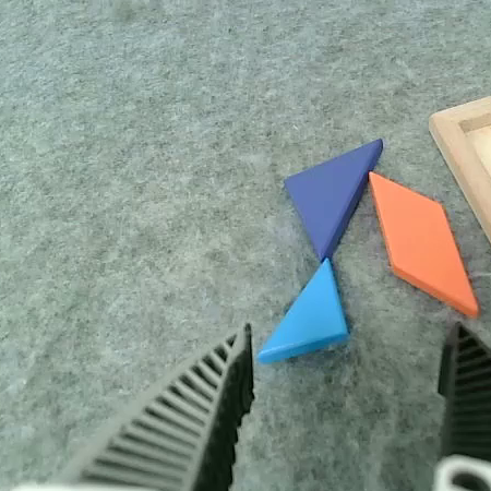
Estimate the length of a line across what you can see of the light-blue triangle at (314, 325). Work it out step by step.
Actual size ≈ 2.2 cm
Opposite edges: (290, 308), (337, 342)
Apparent size = √((337 - 290)² + (342 - 308)²) = 58 px
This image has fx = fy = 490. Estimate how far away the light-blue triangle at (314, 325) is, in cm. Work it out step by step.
Distance from the camera = focal length × actual size / apparent size = 490 × 2.2 / 58 = 18.6 cm
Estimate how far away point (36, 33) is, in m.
0.32
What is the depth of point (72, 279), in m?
0.22
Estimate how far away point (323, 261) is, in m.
0.20
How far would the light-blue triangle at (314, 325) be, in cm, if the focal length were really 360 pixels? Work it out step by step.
Distance from the camera = focal length × actual size / apparent size = 360 × 2.2 / 58 = 13.7 cm
